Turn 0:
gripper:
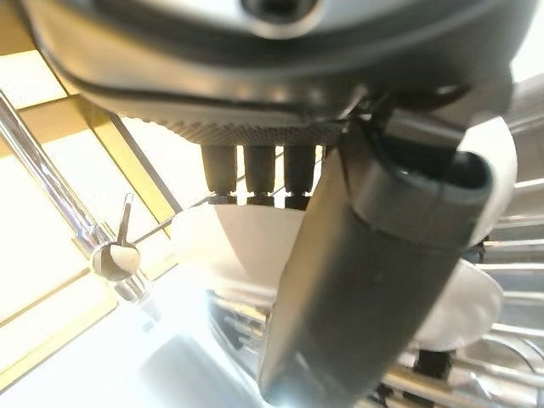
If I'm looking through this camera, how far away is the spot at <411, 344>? Roughly 5.0 inches
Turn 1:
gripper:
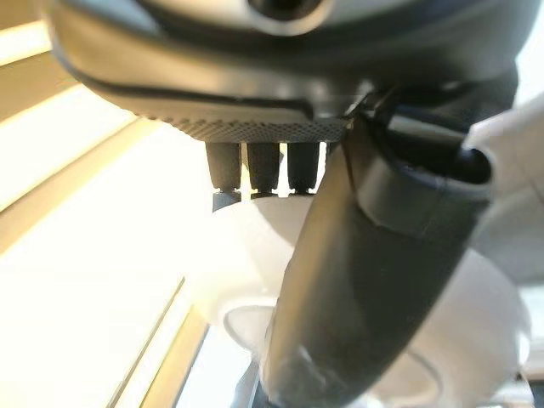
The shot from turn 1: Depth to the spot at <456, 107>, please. Roughly 2.1 inches
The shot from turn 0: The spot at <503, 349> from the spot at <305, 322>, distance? Roughly 6.7 inches
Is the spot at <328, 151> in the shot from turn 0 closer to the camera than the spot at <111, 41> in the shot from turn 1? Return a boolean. False
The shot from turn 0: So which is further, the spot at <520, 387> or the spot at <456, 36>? The spot at <520, 387>
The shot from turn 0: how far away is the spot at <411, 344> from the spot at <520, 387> Roughly 2.1 inches
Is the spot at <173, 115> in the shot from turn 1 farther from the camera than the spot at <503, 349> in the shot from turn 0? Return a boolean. False
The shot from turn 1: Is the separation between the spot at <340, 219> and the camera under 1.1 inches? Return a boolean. False
